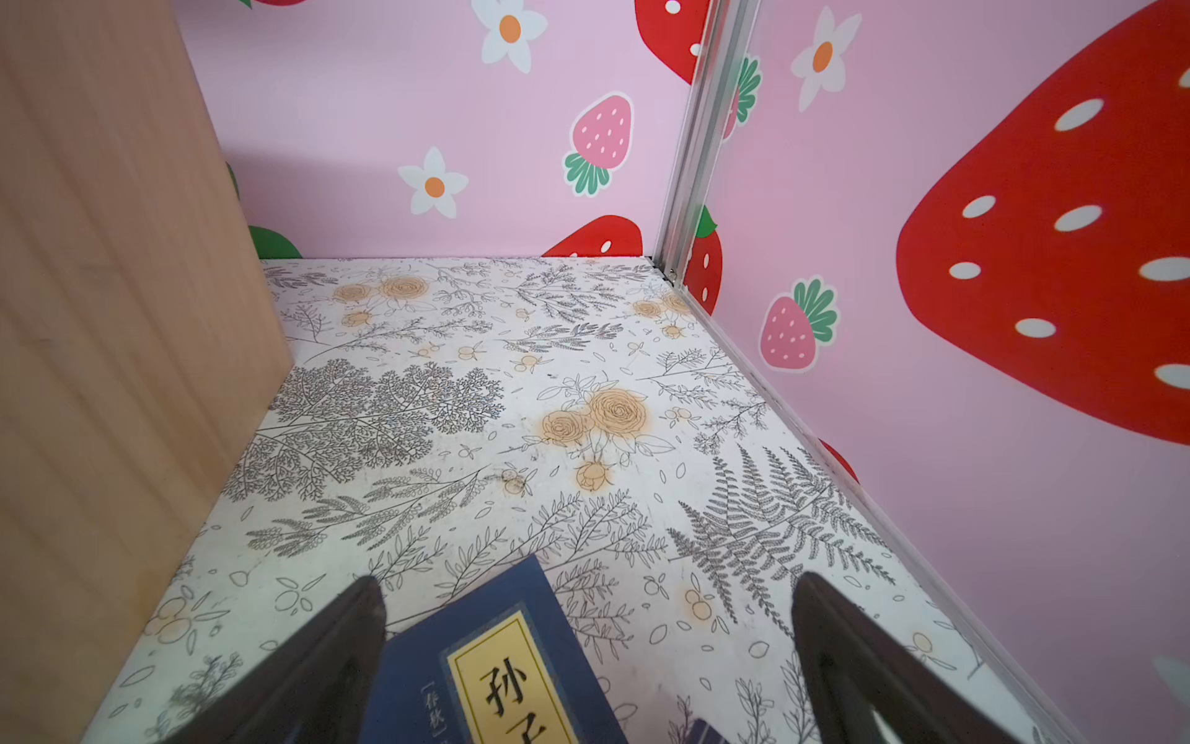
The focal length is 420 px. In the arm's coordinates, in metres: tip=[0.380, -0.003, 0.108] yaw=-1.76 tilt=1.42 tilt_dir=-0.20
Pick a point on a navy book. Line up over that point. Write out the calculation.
Navy book: at (485, 675)
Spot straight below the gripper: (554, 736)
Error right in the picture ≈ -0.027 m
Error up in the picture ≈ 0.015 m
Picture right, in the arm's axes = (cos(yaw), sin(yaw)) = (cos(-1.76), sin(-1.76)) = (-0.188, -0.982)
Picture up, in the arm's axes = (-sin(yaw), cos(yaw)) = (0.982, -0.188)
Move = error right × picture right + error up × picture up = -0.027 × (-0.188, -0.982) + 0.015 × (0.982, -0.188) = (0.020, 0.024) m
Goal = tip + move = (0.380, -0.003) + (0.020, 0.024) = (0.400, 0.021) m
Length of the move = √(0.020² + 0.024²) = 0.031 m
Lined up before moving (within 0.02 m)? 0.031 ≥ 0.02, so no
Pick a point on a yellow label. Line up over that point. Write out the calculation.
Yellow label: at (510, 701)
Spot straight below the gripper: (554, 736)
Error right in the picture ≈ -0.017 m
Error up in the picture ≈ 0.008 m
Picture right, in the arm's axes = (cos(yaw), sin(yaw)) = (cos(-1.76), sin(-1.76)) = (-0.188, -0.982)
Picture up, in the arm's axes = (-sin(yaw), cos(yaw)) = (0.982, -0.188)
Move = error right × picture right + error up × picture up = -0.017 × (-0.188, -0.982) + 0.008 × (0.982, -0.188) = (0.011, 0.015) m
Goal = tip + move = (0.380, -0.003) + (0.011, 0.015) = (0.391, 0.012) m
Length of the move = √(0.011² + 0.015²) = 0.019 m
Lined up before moving (within 0.02 m)? 0.019 < 0.02, so yes
